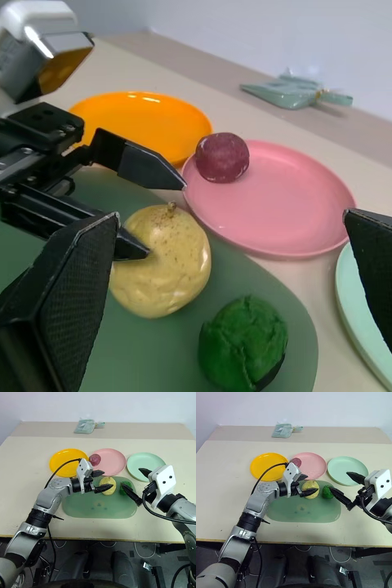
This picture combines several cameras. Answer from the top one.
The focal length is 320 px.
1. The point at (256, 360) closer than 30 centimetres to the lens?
yes
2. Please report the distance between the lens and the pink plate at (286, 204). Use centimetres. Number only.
36.3
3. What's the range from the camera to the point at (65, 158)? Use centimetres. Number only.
20.9
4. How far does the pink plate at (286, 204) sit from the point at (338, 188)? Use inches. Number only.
2.7
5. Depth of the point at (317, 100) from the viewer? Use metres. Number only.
0.621
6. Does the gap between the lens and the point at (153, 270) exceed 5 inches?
yes
